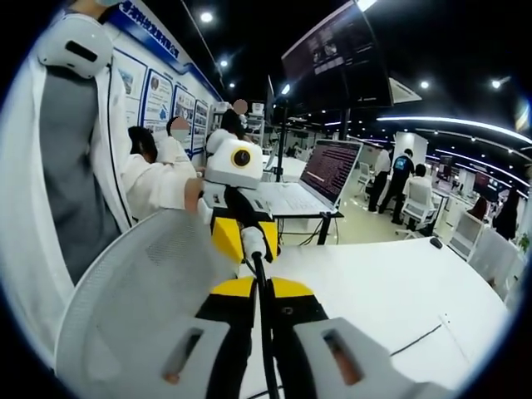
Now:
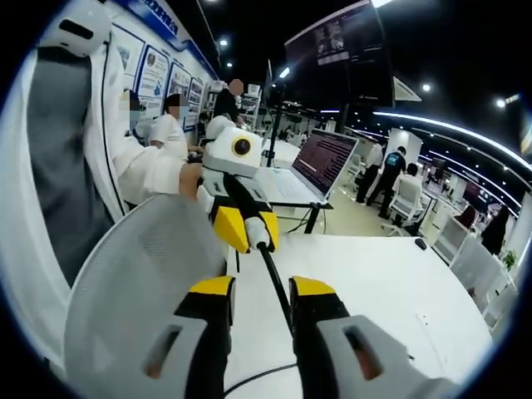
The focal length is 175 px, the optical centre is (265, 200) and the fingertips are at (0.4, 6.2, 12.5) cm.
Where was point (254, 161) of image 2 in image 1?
[255, 172]
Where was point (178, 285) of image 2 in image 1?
[185, 296]
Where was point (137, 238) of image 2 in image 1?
[142, 250]
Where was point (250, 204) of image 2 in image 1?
[250, 215]
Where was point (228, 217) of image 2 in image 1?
[223, 227]
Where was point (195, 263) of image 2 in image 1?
[204, 276]
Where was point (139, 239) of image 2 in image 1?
[144, 251]
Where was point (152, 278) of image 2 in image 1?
[158, 289]
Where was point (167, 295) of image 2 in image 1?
[174, 306]
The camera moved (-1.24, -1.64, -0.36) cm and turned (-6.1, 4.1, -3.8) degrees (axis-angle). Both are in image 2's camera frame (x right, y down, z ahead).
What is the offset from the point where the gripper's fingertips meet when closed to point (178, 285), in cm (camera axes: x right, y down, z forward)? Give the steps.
Same point in image 1: (185, 296)
Lens distortion: too large to triangulate
Depth by eye ≈ 26.0 cm
Right of the camera ≈ -15.7 cm
Down from the camera ≈ 15.3 cm
From the fingertips = (right, down, depth) − fingertips = (-15.7, 15.3, 26.0) − (0.4, 6.2, 12.5) = (-16.1, 9.1, 13.5) cm
Between the fingers? no
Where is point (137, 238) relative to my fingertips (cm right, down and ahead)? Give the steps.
Same point in image 1: (142, 250)
Lens distortion: significant, but it mostly cancels in the depth
With the camera's turn undone = (142, 250) rotated by (6.1, -4.1, 3.8) degrees = (123, 224)
Disparity in x = 123 − 137 = -14 px
Pixels from centre = 123 − 265 = -142 px
Depth = (focal length × move right − pixels from centre × move ahead) ÷ disparity = (175 × (-1.24) − (-142) × (-0.36)) ÷ (-14) = (-217 − 51.12) ÷ (-14) = -268.12 ÷ (-14) = 19.2 cm
Right of the camera ≈ -17.8 cm
Down from the camera ≈ 5.3 cm
From the fingertips = (right, down, depth) − fingertips = (-17.8, 5.3, 19.2) − (0.4, 6.2, 12.5) = (-18.2, -0.9, 6.7) cm
Between the fingers? no
